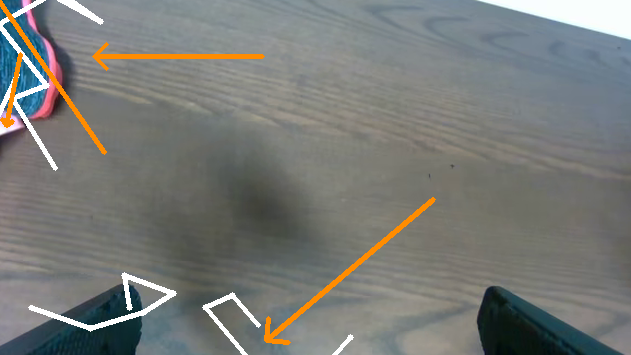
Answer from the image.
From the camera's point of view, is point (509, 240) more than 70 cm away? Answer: nope
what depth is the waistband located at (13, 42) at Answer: 29.5 cm
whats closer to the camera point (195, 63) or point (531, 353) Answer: point (531, 353)
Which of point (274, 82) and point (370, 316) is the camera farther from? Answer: point (274, 82)
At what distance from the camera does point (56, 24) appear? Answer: 38.9 cm
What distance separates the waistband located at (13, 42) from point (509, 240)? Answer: 52.6 cm
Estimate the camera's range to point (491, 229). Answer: 40.5 cm
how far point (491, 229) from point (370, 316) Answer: 18.3 cm
